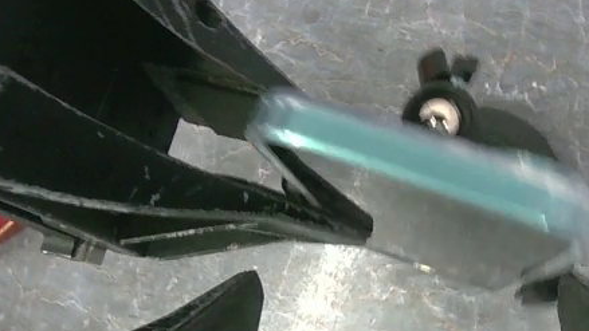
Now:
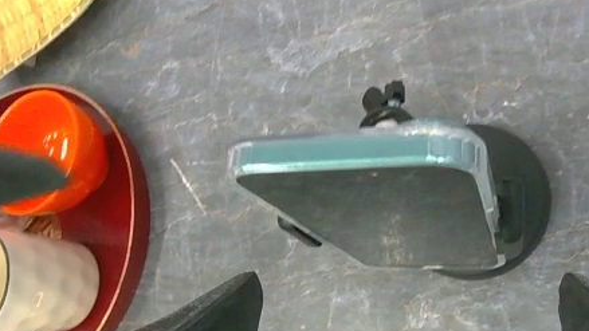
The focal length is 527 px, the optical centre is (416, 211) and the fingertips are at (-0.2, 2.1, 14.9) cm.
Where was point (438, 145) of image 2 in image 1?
[554, 205]
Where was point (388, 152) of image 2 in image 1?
[484, 188]
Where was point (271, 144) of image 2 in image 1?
[328, 116]
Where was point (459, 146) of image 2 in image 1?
[576, 212]
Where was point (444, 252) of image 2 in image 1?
[452, 266]
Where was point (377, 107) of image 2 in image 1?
[436, 80]
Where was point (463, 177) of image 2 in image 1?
[560, 239]
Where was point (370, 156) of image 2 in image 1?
[457, 184]
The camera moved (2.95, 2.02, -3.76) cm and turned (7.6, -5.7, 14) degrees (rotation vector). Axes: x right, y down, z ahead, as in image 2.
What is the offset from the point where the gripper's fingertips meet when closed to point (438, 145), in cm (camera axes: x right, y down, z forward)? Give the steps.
In image 1: (554, 205)
Lens distortion: small
With the camera's turn undone = (554, 205) rotated by (-7.6, 5.7, -14) degrees = (615, 234)
Disparity in x = 615 - 438 = 177 px
Pixels from centre = 615 - 416 = 199 px
Depth = (focal length * move right - pixels from centre * move ahead) / disparity = (527 * 2.95 - 199 * (-3.76)) / 177 = (1554.65 - (-748.24)) / 177 = 2302.89 / 177 = 13.0 cm
Right of the camera = (x - centre x) * depth / focal length = (438 - 416) * 13.0 / 527 = 0.5 cm
Down from the camera = (y - centre y) * depth / focal length = (145 - 211) * 13.0 / 527 = -1.6 cm
Offset = (right, down, depth) - fingertips = (0.5, -1.6, 13.0) - (-0.2, 2.1, 14.9) = (0.7, -3.7, -1.9) cm
Between the fingers? no
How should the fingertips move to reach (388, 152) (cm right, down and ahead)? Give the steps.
In image 1: (484, 188)
Lens distortion: small
With the camera's turn undone = (484, 188) rotated by (-7.6, 5.7, -14) degrees = (539, 235)
Disparity in x = 539 - 388 = 151 px
Pixels from centre = 539 - 416 = 123 px
Depth = (focal length * move right - pixels from centre * move ahead) / disparity = (527 * 2.95 - 123 * (-3.76)) / 151 = (1554.65 - (-462.48)) / 151 = 2017.13 / 151 = 13.4 cm
Right of the camera = (x - centre x) * depth / focal length = (388 - 416) * 13.4 / 527 = -0.7 cm
Down from the camera = (y - centre y) * depth / focal length = (152 - 211) * 13.4 / 527 = -1.5 cm
Offset = (right, down, depth) - fingertips = (-0.7, -1.5, 13.4) - (-0.2, 2.1, 14.9) = (-0.5, -3.6, -1.5) cm
Between the fingers? no
